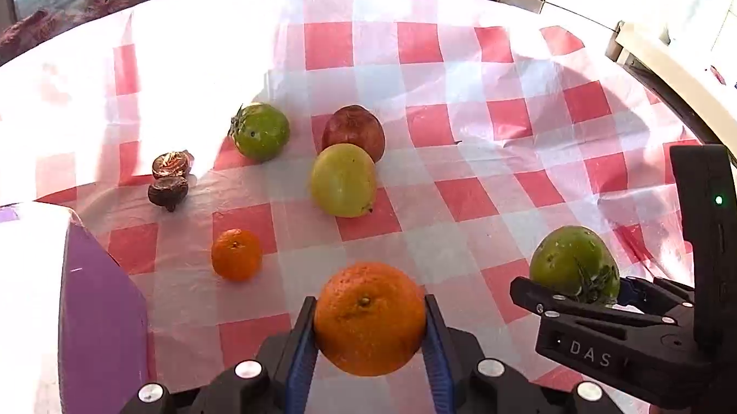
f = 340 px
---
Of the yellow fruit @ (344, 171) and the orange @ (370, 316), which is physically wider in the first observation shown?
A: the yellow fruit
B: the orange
A
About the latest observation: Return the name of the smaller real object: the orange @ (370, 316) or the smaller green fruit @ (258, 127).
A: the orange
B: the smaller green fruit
A
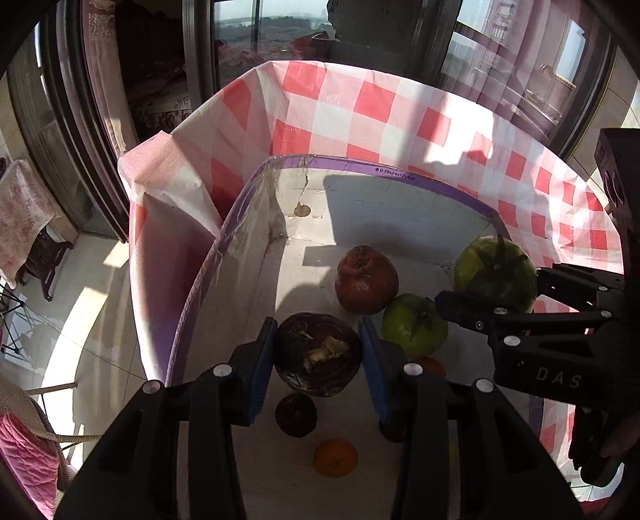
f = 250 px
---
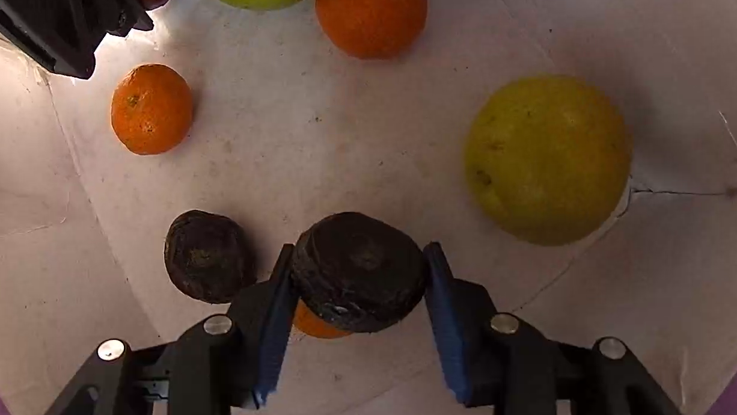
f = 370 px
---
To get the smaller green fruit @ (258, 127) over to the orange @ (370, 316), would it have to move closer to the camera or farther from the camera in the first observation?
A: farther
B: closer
B
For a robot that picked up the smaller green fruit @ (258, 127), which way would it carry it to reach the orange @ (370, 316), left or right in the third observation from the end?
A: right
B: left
A
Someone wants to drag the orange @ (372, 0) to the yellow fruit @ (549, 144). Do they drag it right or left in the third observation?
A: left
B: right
B
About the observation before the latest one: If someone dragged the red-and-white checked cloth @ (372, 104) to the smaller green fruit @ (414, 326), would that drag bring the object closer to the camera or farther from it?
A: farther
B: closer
B
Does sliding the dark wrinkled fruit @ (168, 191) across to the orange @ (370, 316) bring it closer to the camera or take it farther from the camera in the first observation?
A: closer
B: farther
A
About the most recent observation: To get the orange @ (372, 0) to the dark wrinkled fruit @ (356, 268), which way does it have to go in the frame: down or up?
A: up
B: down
B
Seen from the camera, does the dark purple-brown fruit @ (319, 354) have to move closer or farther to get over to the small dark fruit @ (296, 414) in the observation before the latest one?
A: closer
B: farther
B
